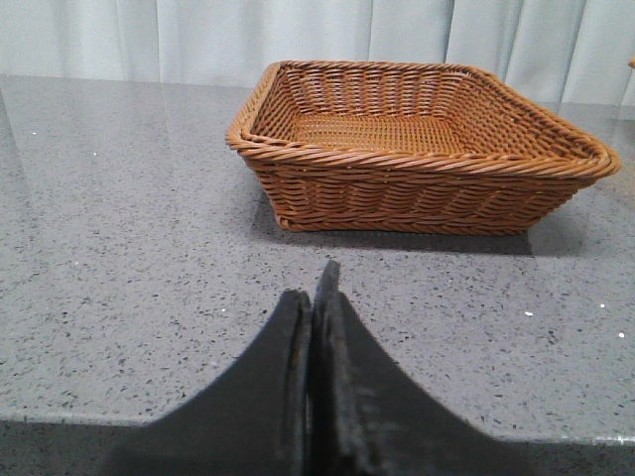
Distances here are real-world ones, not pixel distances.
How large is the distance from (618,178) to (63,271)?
1.510 ft

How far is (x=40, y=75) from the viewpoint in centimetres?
74.9

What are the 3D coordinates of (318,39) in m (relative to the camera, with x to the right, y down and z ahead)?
(0.001, -0.263, 0.726)

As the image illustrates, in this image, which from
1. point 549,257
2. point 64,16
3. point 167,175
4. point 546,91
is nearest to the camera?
point 549,257

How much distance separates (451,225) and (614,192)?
19.5 centimetres

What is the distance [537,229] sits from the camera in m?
0.35

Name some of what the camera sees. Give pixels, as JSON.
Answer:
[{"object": "brown wicker basket", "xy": [417, 149]}]

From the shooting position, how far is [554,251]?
0.32 meters

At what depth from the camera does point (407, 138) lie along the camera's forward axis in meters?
0.50

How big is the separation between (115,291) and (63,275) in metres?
0.04

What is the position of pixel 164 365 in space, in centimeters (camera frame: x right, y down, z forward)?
(-6.6, 6.4, 21.1)

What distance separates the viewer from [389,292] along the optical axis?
269mm

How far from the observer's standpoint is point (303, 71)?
56.5 centimetres

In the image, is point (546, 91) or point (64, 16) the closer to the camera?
point (64, 16)

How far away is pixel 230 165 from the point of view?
17.31 inches

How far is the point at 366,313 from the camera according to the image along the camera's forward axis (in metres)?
0.25

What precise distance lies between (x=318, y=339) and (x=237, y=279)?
174 mm

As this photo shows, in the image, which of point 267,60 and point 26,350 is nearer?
point 26,350
